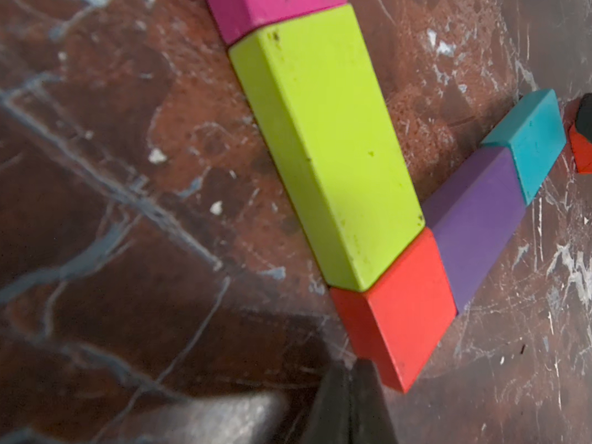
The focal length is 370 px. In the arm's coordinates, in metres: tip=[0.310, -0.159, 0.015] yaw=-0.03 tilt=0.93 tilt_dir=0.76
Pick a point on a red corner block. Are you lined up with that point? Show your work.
Red corner block: at (396, 309)
Where the gripper would land if lowered straight down: (335, 373)
Error right in the image ~ 0.007 m
Error up in the image ~ 0.016 m
Image right, in the arm's axes = (cos(yaw), sin(yaw)) = (cos(-0.03), sin(-0.03)) = (1.000, -0.030)
Image up, in the arm's axes = (-sin(yaw), cos(yaw)) = (0.030, 1.000)
Move = error right * image right + error up * image up = 0.007 * (1.000, -0.030) + 0.016 * (0.030, 1.000) = (0.007, 0.016) m
Target = tip + move = (0.310, -0.159) + (0.007, 0.016) = (0.317, -0.143) m
Length of the move = sqrt(0.007**2 + 0.016**2) = 0.017 m
Lined up (within 0.02 m)? 0.017 < 0.02, so yes
